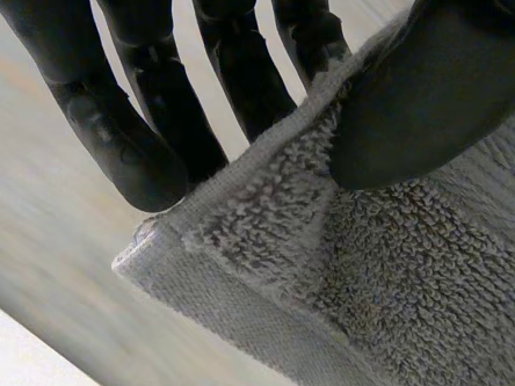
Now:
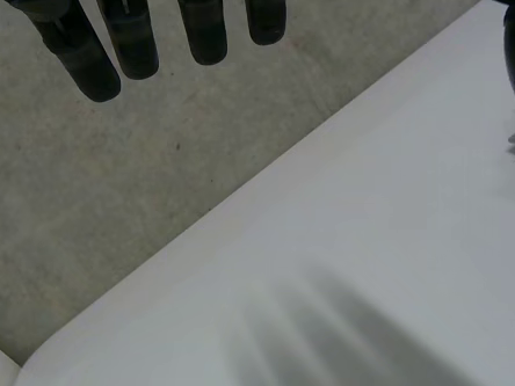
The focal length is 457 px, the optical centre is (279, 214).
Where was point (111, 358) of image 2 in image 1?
out of view
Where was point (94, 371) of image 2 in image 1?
out of view
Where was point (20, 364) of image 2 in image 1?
out of view
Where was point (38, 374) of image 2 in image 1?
out of view
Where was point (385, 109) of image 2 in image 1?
out of view
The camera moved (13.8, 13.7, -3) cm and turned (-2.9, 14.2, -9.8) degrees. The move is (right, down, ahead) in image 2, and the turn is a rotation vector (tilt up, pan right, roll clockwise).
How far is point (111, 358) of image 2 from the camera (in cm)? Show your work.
Match in image 1: out of view, so can't triangulate
Depth by eye ≈ 44.6 cm
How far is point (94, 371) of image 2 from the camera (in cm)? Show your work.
Match in image 1: out of view, so can't triangulate
Depth by eye ≈ 44.9 cm
